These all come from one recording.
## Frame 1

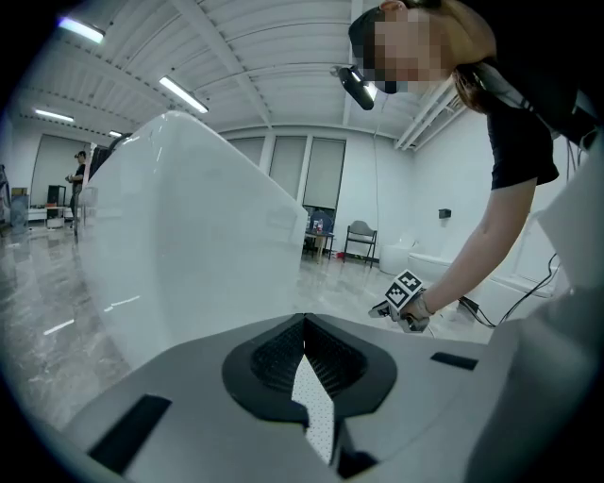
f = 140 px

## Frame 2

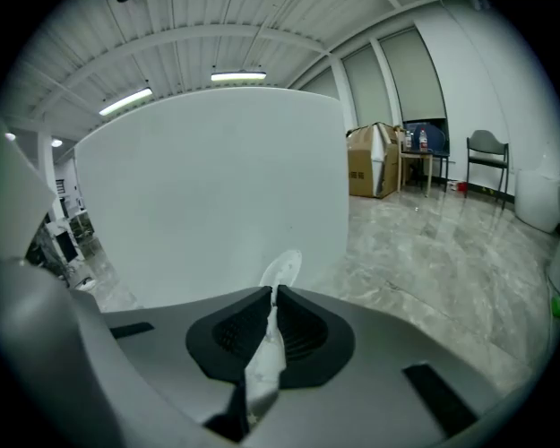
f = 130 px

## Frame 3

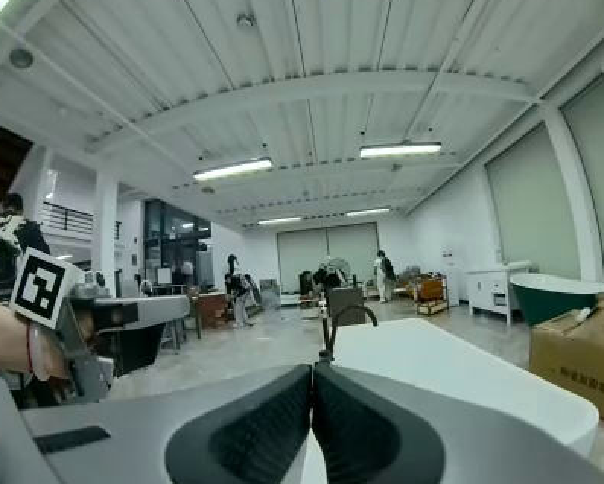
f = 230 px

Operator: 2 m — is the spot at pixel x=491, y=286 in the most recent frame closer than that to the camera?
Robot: No
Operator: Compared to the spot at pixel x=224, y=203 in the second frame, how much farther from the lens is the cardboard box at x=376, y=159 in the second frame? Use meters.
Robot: 0.64 m
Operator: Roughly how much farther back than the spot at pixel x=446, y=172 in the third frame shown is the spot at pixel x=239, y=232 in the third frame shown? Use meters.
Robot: 1.18 m
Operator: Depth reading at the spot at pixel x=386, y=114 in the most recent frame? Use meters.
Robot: 2.70 m
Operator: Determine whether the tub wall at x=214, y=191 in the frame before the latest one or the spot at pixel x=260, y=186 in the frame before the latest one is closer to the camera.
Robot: The tub wall at x=214, y=191 in the frame before the latest one
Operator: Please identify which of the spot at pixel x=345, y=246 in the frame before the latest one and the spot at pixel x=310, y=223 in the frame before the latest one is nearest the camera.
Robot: The spot at pixel x=310, y=223 in the frame before the latest one
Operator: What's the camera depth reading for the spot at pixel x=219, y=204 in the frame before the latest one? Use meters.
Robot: 0.26 m
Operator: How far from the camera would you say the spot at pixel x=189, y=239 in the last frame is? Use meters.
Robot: 5.44 m
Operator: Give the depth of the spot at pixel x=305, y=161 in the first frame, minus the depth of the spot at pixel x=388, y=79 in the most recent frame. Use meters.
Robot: 1.01 m
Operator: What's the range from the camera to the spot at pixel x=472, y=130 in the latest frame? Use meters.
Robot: 2.88 m
